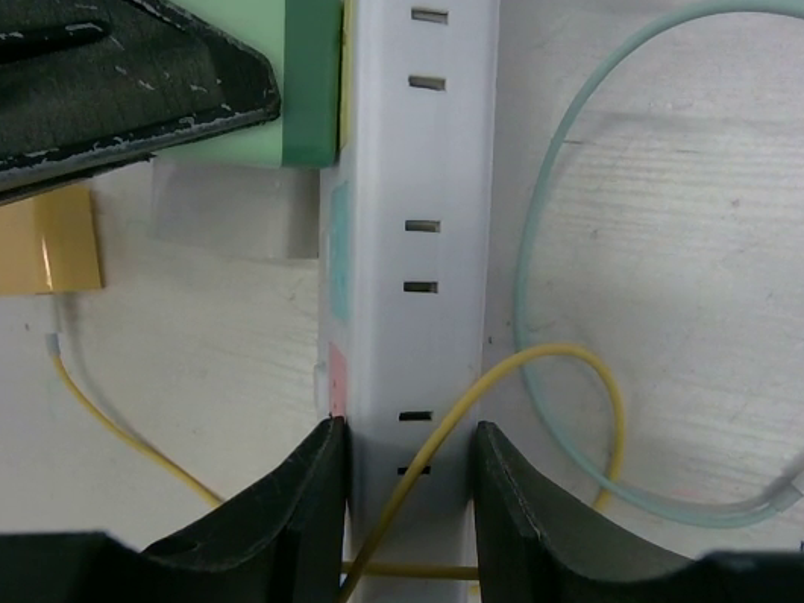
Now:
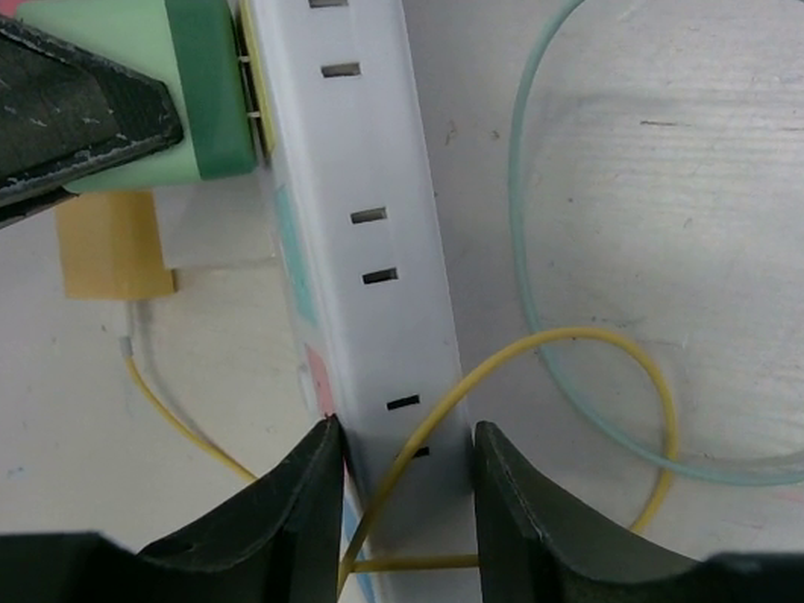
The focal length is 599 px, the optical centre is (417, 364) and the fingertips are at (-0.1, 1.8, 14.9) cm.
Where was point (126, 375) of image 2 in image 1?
[52, 375]
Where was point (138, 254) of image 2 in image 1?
[62, 250]
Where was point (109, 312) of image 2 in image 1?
[33, 309]
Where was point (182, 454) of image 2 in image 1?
[108, 459]
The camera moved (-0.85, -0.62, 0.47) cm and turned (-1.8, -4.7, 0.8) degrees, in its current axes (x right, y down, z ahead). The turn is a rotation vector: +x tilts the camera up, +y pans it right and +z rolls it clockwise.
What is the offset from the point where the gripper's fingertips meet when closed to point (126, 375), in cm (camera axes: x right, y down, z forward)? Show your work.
Match in image 1: (52, 375)
Lens distortion: small
Corrected for the turn = (52, 375) rotated by (1.8, 4.7, -0.8) degrees = (116, 361)
Shift in y = 361 - 375 = -14 px
Pixels from centre = 361 - 364 = -3 px
Depth = (focal length * move down - pixels from centre * move ahead) / shift = (599 * (-0.62) - (-3) * 0.47) / (-14) = (-371.38 - (-1.41)) / (-14) = -369.97 / (-14) = 26.4 cm
Right of the camera = (x - centre x) * depth / focal length = (126 - 417) * 26.4 / 599 = -12.8 cm
Down from the camera = (y - centre y) * depth / focal length = (375 - 364) * 26.4 / 599 = 0.5 cm
From the fingertips = (right, down, depth) - fingertips = (-12.8, 0.5, 26.4) - (-0.1, 1.8, 14.9) = (-12.7, -1.3, 11.5) cm
Would closing now pinch that exact spot? no
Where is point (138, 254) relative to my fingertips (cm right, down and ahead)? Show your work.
Match in image 1: (62, 250)
Lens distortion: small, but there's too little parallax to triangulate reliably
Depth by eye ~ 23.0 cm
Right of the camera = (x - centre x) * depth / focal length = (138 - 417) * 23.0 / 599 = -10.7 cm
Down from the camera = (y - centre y) * depth / focal length = (254 - 364) * 23.0 / 599 = -4.2 cm
From the fingertips = (right, down, depth) - fingertips = (-10.7, -4.2, 23.0) - (-0.1, 1.8, 14.9) = (-10.6, -6.0, 8.1) cm
Would closing now pinch that exact spot? no
